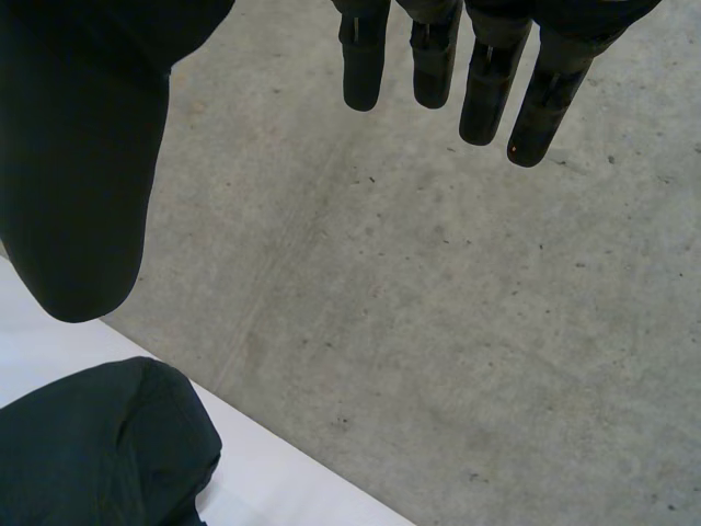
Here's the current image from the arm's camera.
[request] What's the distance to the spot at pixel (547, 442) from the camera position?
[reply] ~601 millimeters.
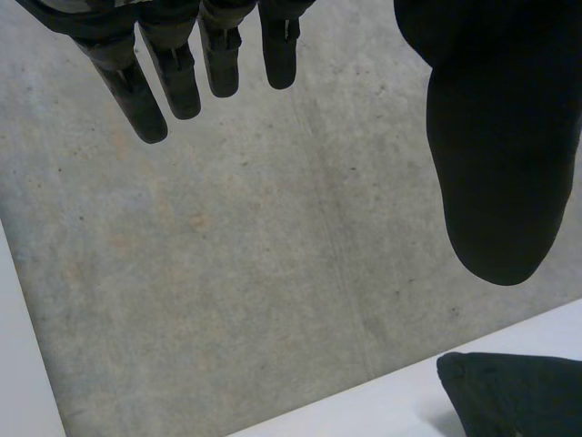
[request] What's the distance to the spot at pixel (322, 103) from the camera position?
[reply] ~722 millimeters.
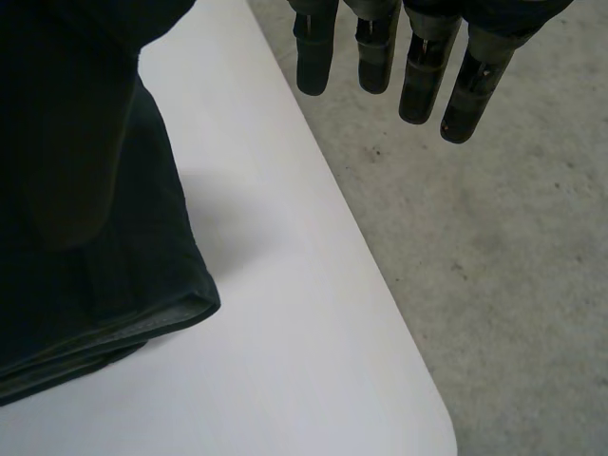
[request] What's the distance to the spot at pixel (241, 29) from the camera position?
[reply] ~538 millimeters.
